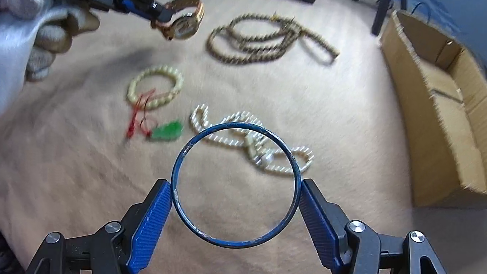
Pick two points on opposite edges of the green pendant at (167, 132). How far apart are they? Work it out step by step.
Actual size ≈ 3.2 cm
Opposite edges: (150, 139), (183, 127)
Apparent size = √((183 - 150)² + (139 - 127)²) = 35 px
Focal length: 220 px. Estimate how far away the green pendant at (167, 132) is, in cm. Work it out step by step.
Distance = focal length · actual size / apparent size = 220 · 3.2 / 35 = 20.1 cm
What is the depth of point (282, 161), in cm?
17.7
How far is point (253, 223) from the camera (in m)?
0.15
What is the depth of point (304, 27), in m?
0.28
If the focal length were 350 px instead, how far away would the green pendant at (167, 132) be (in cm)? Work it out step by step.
Distance = focal length · actual size / apparent size = 350 · 3.2 / 35 = 32.0 cm
